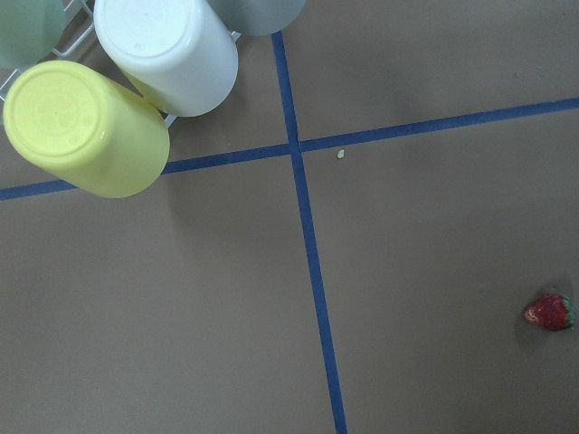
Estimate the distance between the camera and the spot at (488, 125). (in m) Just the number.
0.373
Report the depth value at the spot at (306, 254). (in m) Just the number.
0.369
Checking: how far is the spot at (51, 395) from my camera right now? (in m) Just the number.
0.365
